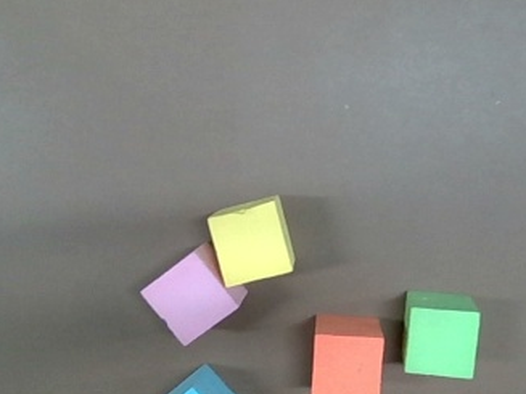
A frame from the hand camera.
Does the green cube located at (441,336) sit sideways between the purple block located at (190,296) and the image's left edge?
No
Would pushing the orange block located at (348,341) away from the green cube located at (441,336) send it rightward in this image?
No
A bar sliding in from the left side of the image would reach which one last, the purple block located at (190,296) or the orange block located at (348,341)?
The orange block
